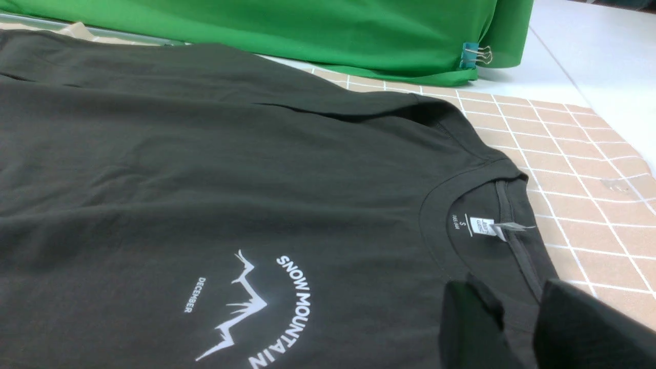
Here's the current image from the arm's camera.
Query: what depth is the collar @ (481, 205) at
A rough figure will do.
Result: Approximately 12 in.
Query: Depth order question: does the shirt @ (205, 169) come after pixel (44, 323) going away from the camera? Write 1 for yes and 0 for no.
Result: 1
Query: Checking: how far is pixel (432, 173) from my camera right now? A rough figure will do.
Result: Approximately 13 in.
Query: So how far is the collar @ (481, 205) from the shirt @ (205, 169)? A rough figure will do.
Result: Approximately 7 in.
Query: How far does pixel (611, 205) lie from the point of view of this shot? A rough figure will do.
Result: Approximately 14 in.
